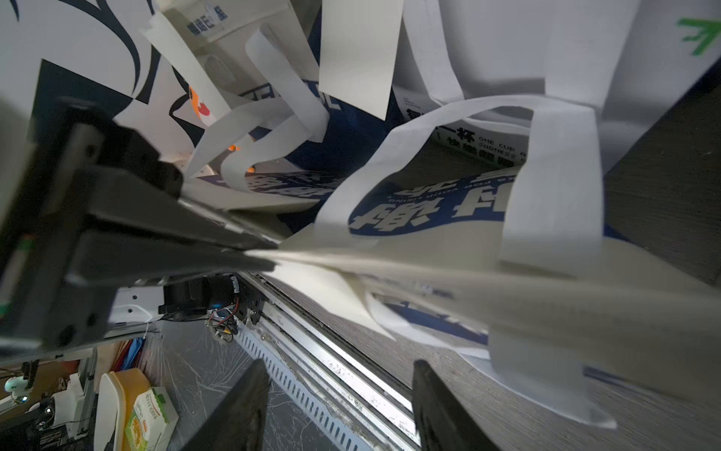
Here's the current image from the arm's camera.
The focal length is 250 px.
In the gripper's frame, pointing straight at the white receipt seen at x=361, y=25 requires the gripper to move up.
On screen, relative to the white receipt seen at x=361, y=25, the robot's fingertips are lower.
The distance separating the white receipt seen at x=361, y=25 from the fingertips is 19.4 centimeters.
